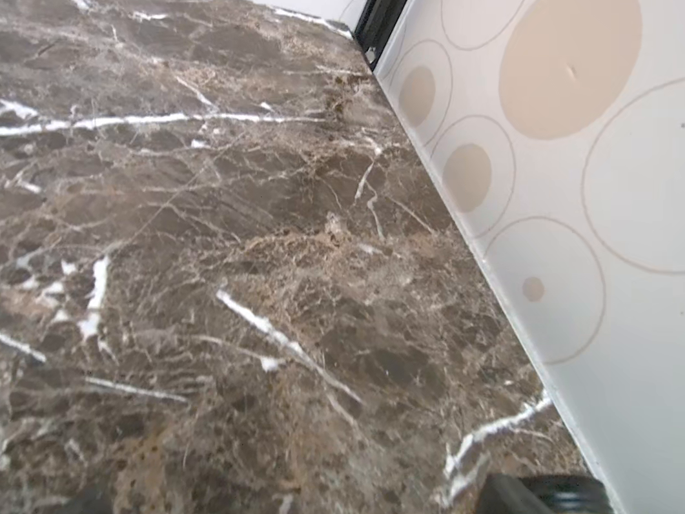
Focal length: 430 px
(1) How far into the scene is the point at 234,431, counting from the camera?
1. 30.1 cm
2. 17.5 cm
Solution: 2
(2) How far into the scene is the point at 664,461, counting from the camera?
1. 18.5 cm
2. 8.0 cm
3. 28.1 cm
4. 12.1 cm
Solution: 3
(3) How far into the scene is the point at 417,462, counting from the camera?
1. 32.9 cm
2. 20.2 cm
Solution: 2
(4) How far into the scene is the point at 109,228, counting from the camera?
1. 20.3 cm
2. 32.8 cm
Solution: 1
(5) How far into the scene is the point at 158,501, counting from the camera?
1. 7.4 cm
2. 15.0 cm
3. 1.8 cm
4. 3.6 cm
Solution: 2
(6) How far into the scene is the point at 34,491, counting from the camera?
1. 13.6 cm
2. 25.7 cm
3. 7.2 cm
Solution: 1
